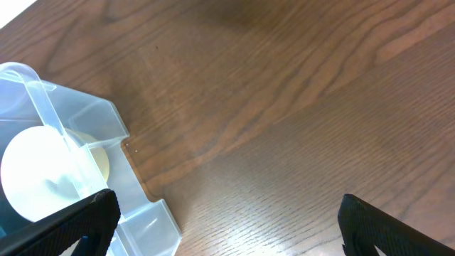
Is the gripper more to the left than the container at (38,103) is?
Answer: no
how far in front of the tool tip is the container at (38,103), along the approach
Answer: about 12.6 centimetres
